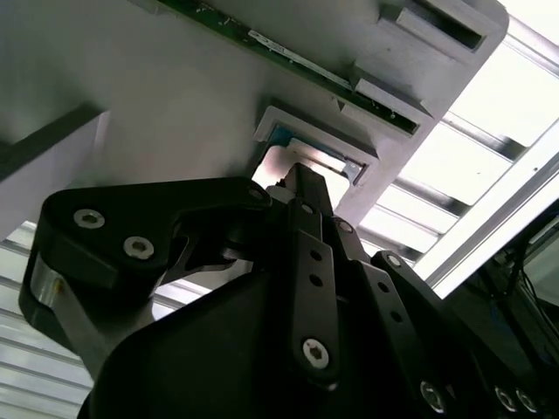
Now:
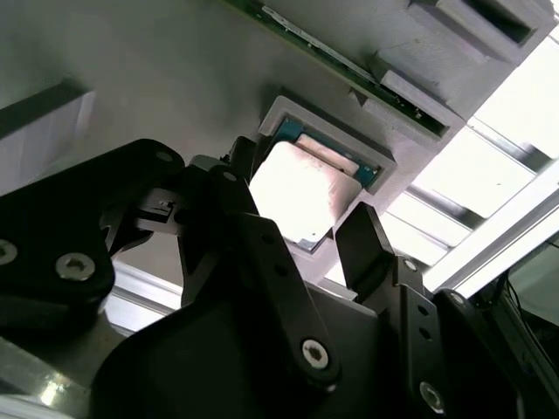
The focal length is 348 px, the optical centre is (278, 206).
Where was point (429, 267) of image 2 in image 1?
[422, 255]
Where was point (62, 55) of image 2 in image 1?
[80, 82]
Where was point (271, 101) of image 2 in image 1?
[262, 111]
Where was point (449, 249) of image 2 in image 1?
[439, 236]
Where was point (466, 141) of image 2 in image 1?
[445, 136]
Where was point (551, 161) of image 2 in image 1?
[526, 149]
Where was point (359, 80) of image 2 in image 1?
[335, 89]
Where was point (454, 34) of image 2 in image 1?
[421, 42]
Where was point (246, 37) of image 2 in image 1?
[238, 57]
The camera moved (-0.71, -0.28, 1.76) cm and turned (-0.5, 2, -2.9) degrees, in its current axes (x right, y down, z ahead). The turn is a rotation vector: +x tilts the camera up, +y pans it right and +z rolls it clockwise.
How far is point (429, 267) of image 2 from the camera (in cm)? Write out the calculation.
Match in image 1: (422, 255)
Lens distortion: small
Corrected for the turn = (422, 255) rotated by (0.5, -2, 2.9) degrees = (405, 258)
Parallax in x = 405 − 429 = -24 px
Pixels from centre = 405 − 278 = 127 px
Depth = (focal length × move right − pixels from centre × move ahead) ÷ parallax = (348 × (-0.71) − 127 × 1.76) ÷ (-24) = (-247.08 − 223.52) ÷ (-24) = -470.6 ÷ (-24) = 19.6 cm
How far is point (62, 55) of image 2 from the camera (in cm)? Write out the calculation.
Match in image 1: (80, 82)
Lens distortion: small
Corrected for the turn = (80, 82) rotated by (0.5, -2, 2.9) degrees = (70, 66)
Parallax in y = 66 − 55 = 11 px
Pixels from centre = 66 − 206 = -140 px
Depth = (focal length × move down − pixels from centre × move ahead) ÷ parallax = (348 × (-0.28) − (-140) × 1.76) ÷ 11 = (-97.44 − (-246.4)) ÷ 11 = 148.96 ÷ 11 = 13.5 cm
